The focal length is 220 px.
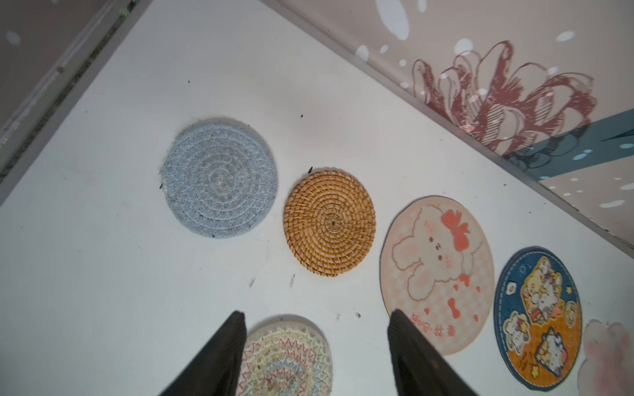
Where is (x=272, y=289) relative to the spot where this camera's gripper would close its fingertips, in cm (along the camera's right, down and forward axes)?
(-4.3, 4.0, 12.7)

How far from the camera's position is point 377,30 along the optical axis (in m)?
0.27

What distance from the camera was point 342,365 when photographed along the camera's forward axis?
0.23 metres

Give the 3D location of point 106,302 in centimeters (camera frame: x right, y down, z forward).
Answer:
(-17.3, 8.5, 18.4)

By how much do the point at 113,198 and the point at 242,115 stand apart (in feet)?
0.44

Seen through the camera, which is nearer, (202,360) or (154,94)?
(202,360)

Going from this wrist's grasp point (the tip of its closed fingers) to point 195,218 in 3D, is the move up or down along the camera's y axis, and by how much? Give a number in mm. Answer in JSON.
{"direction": "up", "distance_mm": 28}

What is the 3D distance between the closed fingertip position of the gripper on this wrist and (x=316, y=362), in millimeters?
166

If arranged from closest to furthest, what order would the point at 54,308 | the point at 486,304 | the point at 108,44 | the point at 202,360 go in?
the point at 202,360, the point at 54,308, the point at 108,44, the point at 486,304

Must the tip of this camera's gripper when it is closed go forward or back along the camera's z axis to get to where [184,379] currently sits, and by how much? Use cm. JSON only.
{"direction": "back", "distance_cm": 3.4}

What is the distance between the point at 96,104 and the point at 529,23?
16.31 inches

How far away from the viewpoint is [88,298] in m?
0.18

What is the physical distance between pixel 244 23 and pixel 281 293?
0.28m

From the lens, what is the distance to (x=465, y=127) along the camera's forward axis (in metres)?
0.35

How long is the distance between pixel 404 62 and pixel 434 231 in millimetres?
212

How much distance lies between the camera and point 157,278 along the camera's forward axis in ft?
0.64

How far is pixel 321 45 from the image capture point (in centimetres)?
27.4

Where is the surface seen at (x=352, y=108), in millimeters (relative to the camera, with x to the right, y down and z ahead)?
(46, -98, 275)

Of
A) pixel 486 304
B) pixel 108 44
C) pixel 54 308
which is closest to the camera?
pixel 54 308

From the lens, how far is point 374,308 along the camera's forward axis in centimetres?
25.1

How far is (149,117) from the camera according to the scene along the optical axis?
0.21 meters

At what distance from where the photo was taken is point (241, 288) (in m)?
0.21

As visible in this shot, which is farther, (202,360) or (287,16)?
(287,16)

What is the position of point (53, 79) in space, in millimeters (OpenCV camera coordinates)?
(-273, -111, 231)

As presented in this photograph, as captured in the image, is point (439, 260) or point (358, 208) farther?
point (439, 260)

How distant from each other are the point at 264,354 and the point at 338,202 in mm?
156

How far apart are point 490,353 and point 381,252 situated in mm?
202
